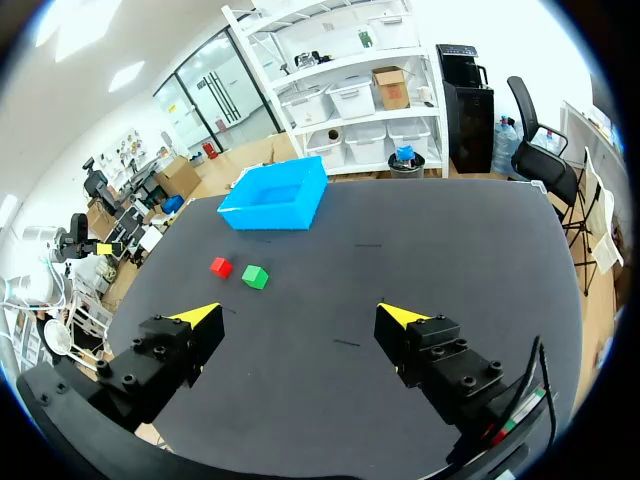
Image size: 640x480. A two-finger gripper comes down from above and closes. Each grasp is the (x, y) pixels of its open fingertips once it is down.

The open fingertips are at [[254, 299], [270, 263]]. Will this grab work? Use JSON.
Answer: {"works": true}

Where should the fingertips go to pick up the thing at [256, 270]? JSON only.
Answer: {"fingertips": [[248, 295], [267, 264]]}

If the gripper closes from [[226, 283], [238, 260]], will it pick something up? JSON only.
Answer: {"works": false, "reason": "misses"}

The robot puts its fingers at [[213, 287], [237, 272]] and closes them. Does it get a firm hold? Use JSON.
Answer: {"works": false, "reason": "slips"}

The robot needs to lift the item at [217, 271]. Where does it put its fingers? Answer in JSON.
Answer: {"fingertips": [[212, 276], [236, 262]]}

